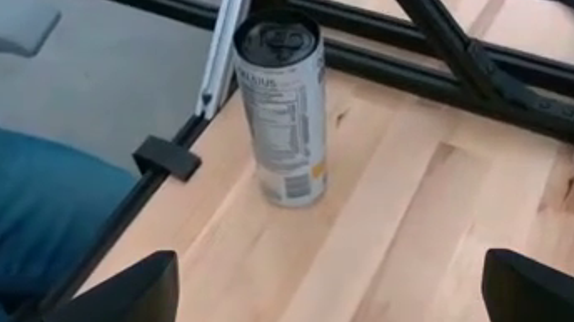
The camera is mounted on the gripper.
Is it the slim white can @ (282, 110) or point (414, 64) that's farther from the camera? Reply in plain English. Probably point (414, 64).
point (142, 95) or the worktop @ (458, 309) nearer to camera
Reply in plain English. That's the worktop @ (458, 309).
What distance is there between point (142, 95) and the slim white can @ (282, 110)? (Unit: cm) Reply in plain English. The distance is about 146.8 centimeters.
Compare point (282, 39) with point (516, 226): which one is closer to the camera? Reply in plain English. Point (282, 39) is closest.
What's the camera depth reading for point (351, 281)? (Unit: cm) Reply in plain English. 39.9 centimeters, roughly.
